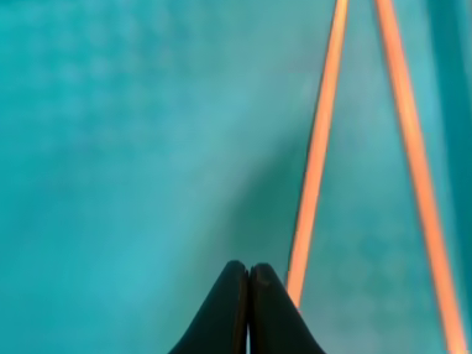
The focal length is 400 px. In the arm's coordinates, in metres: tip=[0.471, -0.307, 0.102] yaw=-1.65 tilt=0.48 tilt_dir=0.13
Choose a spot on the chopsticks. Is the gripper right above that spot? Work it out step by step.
Chopsticks: pixel (316, 138)
Going straight down, the gripper lands at: (269, 212)
Error right in the image ≈ 0.021 m
Error up in the image ≈ 0.037 m
Image right, in the arm's axes = (cos(yaw), sin(yaw)) = (cos(-1.65), sin(-1.65)) = (-0.079, -0.997)
Image up, in the arm's axes = (-sin(yaw), cos(yaw)) = (0.997, -0.079)
Move = error right × image right + error up × image up = 0.021 × (-0.079, -0.997) + 0.037 × (0.997, -0.079) = (0.035, -0.024) m
Goal = tip + move = (0.471, -0.307) + (0.035, -0.024) = (0.506, -0.331) m
Distance to move = √(0.035² + (-0.024)²) = 0.042 m
Lined up (within 0.02 m)? 0.042 ≥ 0.02, so no
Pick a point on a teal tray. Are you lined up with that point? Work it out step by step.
Teal tray: pixel (75, 162)
Going straight down, the gripper lands at: (269, 212)
Error right in the image ≈ -0.100 m
Error up in the image ≈ 0.022 m
Image right, in the arm's axes = (cos(yaw), sin(yaw)) = (cos(-1.65), sin(-1.65)) = (-0.079, -0.997)
Image up, in the arm's axes = (-sin(yaw), cos(yaw)) = (0.997, -0.079)
Move = error right × image right + error up × image up = -0.100 × (-0.079, -0.997) + 0.022 × (0.997, -0.079) = (0.030, 0.098) m
Goal = tip + move = (0.471, -0.307) + (0.030, 0.098) = (0.501, -0.209) m
Distance to move = √(0.030² + 0.098²) = 0.102 m
Lined up (within 0.02 m)? 0.102 ≥ 0.02, so no
